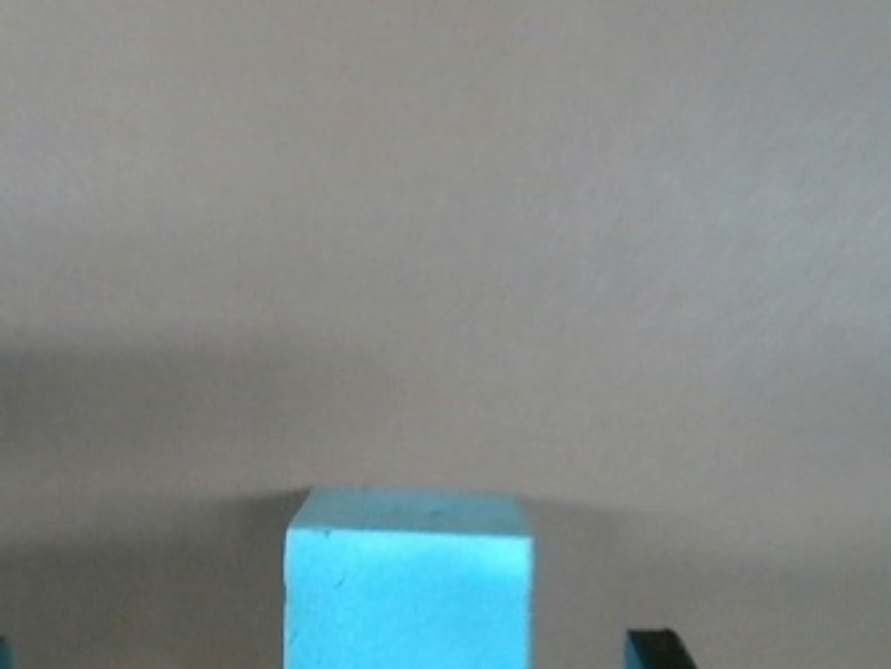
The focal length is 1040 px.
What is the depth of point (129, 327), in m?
0.31
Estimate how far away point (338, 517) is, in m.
0.26
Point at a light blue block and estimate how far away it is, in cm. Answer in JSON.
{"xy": [405, 584], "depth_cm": 24.0}
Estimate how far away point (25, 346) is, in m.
0.31
